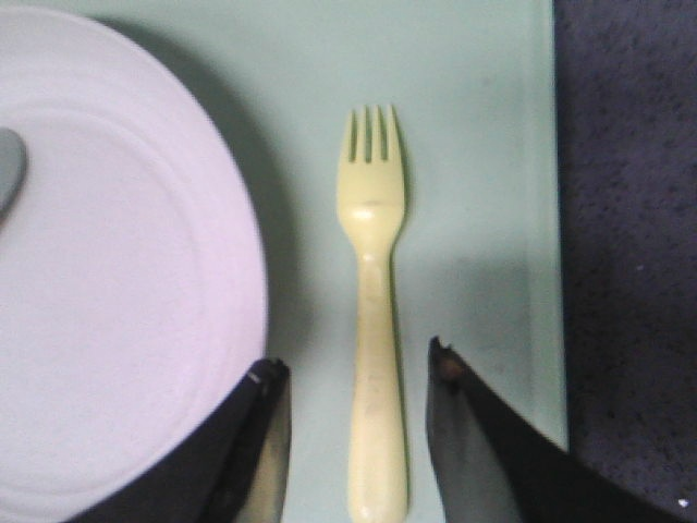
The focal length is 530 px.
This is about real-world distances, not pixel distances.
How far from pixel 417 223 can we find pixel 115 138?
0.419 feet

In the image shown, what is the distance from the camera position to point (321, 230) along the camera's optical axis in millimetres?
208

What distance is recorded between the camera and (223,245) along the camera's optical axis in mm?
202

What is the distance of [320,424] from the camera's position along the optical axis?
20.5cm

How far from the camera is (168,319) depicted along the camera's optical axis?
0.22 m

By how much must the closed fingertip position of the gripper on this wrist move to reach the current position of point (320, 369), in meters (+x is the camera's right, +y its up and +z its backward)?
(-0.012, -0.014, -0.089)

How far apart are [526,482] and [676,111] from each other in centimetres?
16.7

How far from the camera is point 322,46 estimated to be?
0.21 m

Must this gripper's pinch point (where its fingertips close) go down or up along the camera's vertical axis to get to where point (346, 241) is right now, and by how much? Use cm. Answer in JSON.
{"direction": "up", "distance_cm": 3.5}

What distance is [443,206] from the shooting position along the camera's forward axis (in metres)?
0.20

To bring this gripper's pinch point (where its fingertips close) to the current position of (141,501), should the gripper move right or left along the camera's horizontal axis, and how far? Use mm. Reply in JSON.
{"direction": "left", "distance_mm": 28}

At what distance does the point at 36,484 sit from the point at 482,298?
0.20 meters

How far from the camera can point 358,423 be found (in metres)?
0.20

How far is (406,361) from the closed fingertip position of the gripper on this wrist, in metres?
0.09

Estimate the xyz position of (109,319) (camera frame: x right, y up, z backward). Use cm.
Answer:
(-9.7, -2.9, -22.2)

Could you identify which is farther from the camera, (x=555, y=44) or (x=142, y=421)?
(x=142, y=421)

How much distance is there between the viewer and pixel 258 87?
216 mm

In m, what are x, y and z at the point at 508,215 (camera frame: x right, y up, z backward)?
(0.059, 0.012, -0.194)

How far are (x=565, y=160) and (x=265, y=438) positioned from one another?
151 millimetres

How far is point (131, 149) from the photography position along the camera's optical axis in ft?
0.72

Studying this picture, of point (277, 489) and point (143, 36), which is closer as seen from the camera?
point (277, 489)

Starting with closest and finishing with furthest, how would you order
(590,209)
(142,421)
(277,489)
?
(277,489)
(590,209)
(142,421)

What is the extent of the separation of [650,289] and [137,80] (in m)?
0.20

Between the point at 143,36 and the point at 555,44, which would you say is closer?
the point at 555,44

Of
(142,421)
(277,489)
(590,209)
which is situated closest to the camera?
(277,489)

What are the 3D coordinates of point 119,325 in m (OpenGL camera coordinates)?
(-0.092, -0.031, -0.221)

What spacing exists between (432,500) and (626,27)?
18.1cm
